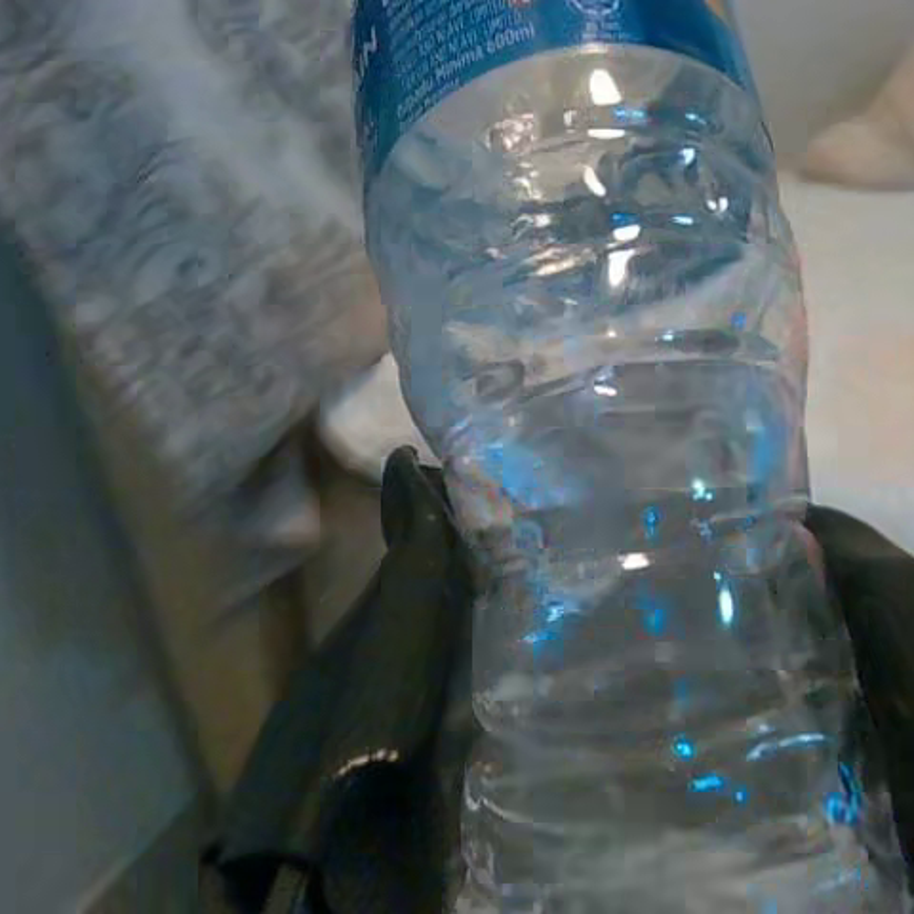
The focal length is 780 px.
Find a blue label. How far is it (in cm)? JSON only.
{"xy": [417, 48], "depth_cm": 8.6}
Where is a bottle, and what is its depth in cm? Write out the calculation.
Position in the image: (583, 252)
Edge pixels: (448, 479), (801, 432)
Size in pixels = sqrt((801 - 448)^2 + (479 - 432)^2) = 356 px
Real size ≈ 3.8 cm
Distance from the camera = focal length * real size / size in pixels = 780 * 3.8 / 356 = 8.3 cm
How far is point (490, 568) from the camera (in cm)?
7.8
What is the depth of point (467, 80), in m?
0.08
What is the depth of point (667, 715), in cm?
6.9
